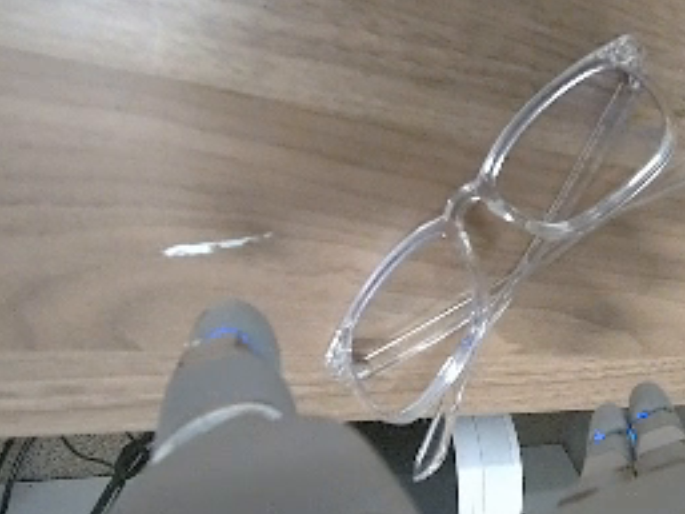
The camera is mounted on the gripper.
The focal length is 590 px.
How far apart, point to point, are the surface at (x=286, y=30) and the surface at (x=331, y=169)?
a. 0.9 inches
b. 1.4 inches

b

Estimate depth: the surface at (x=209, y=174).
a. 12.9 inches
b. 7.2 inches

b

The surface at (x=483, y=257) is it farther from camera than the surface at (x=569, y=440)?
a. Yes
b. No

b

